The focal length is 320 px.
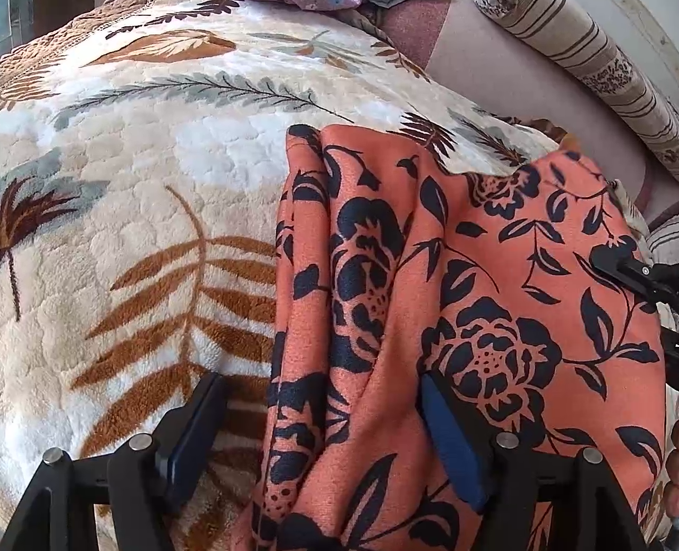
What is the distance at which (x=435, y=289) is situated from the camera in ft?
0.404

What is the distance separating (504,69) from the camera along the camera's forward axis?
441 millimetres

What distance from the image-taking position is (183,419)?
0.077 metres

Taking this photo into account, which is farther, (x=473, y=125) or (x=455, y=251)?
(x=473, y=125)

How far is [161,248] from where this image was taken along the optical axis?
0.424 feet

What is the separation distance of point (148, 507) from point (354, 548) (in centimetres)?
5.7

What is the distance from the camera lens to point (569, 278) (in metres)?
0.142

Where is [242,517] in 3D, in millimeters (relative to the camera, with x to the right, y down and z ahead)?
(-31, 81, 83)

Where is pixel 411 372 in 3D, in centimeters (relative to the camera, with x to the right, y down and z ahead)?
(2.5, 3.2, 10.4)

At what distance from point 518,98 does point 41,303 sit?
683mm

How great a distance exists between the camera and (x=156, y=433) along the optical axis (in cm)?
6.9

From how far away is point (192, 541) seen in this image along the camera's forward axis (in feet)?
0.235

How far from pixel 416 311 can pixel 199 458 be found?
0.284ft

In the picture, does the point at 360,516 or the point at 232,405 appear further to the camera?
the point at 232,405

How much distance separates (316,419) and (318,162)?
10.9 cm

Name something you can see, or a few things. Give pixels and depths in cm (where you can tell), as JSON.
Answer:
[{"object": "orange garment", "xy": [477, 268], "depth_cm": 14.8}, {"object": "leaf-patterned fleece blanket", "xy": [108, 152], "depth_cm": 15.0}, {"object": "striped bolster pillow", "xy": [592, 57]}]

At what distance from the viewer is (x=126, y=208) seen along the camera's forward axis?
0.134 meters

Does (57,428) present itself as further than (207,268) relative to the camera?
No
